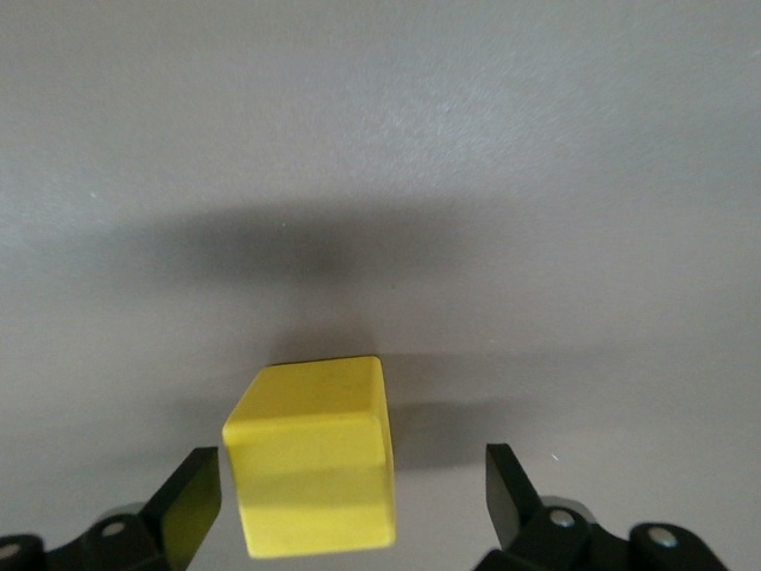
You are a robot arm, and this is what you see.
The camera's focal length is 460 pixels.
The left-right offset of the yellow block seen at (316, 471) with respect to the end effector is 0.4 in left.
